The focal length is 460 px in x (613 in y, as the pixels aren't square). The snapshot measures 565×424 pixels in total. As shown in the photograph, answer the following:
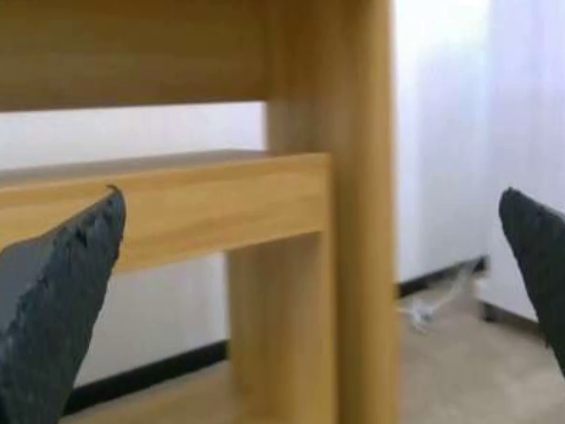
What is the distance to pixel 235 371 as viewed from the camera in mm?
1012

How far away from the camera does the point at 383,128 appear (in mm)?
707

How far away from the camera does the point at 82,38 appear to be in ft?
2.503

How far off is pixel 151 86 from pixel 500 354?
3.479ft

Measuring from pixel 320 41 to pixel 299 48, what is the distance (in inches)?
2.63

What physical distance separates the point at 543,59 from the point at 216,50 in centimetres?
88.3

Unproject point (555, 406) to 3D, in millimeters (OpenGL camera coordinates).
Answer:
(624, -333, -1038)

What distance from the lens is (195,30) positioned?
86.8 centimetres

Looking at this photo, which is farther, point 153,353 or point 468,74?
point 468,74

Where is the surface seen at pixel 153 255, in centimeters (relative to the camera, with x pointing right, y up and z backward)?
(-16.2, -4.1, -57.4)

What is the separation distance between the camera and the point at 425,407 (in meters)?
1.070

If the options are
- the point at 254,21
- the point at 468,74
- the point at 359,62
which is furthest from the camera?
the point at 468,74

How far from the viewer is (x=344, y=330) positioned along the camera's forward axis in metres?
0.807

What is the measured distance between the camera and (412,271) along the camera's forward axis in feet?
5.696

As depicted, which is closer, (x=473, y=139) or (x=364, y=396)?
(x=364, y=396)

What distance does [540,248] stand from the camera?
0.108 meters

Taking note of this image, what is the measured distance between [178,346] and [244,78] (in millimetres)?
619

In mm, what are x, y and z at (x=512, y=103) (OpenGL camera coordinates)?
(657, 232, -1296)

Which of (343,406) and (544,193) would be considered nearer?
(343,406)

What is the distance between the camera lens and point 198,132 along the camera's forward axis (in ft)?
4.003

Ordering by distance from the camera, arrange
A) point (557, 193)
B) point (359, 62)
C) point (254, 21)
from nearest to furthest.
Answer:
1. point (359, 62)
2. point (254, 21)
3. point (557, 193)

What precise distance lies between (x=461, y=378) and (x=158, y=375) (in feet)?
2.612

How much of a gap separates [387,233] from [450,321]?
2.934 feet
